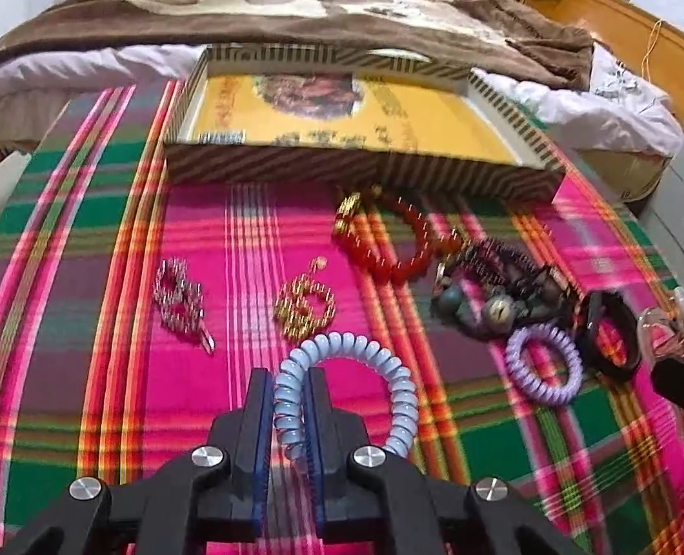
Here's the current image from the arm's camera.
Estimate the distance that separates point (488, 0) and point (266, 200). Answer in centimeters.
178.6 cm
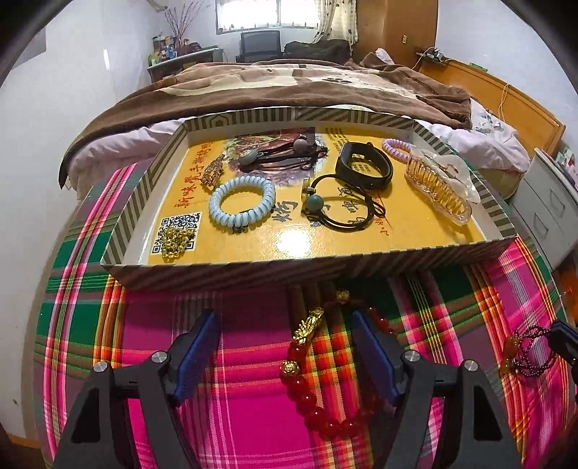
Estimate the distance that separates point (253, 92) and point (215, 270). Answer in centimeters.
68.0 cm
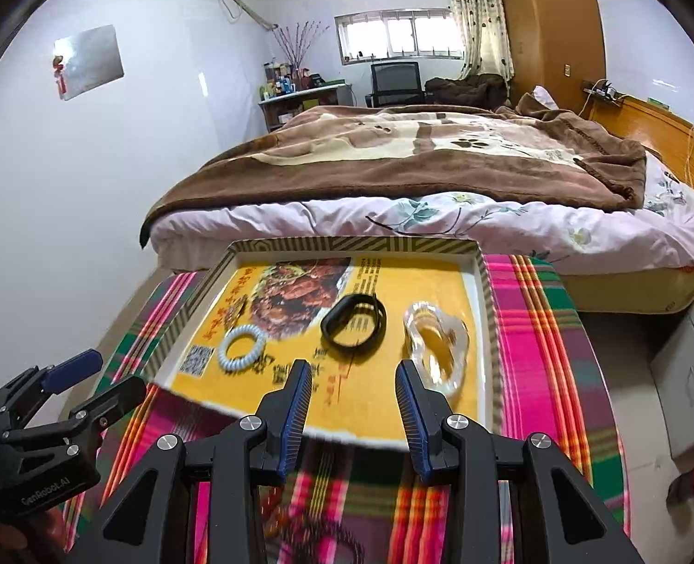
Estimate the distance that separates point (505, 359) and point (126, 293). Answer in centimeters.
155.9 cm
